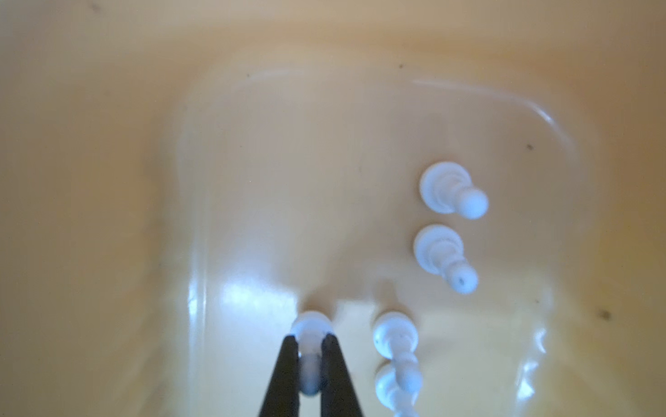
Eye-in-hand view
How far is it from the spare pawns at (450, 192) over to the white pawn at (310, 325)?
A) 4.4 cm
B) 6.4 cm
B
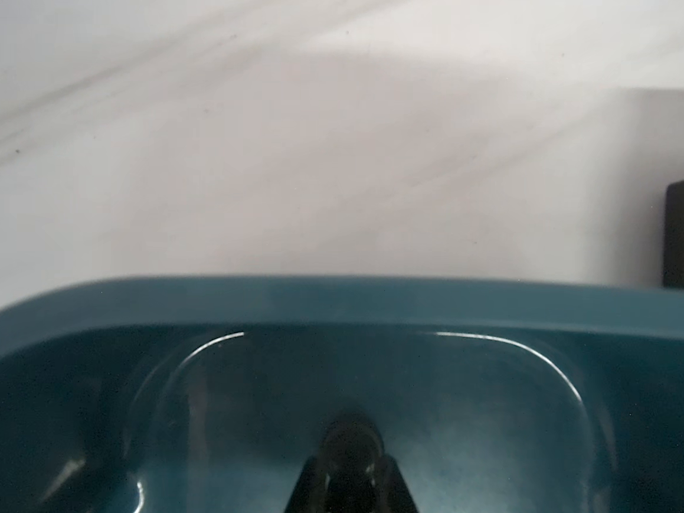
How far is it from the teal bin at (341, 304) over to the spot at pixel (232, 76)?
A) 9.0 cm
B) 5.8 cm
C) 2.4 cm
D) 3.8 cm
A
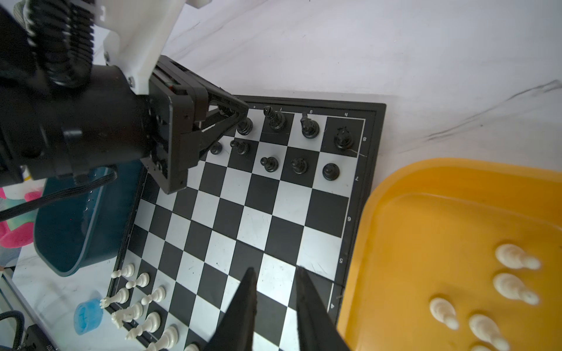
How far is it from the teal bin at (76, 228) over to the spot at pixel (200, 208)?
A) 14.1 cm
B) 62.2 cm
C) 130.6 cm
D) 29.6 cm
D
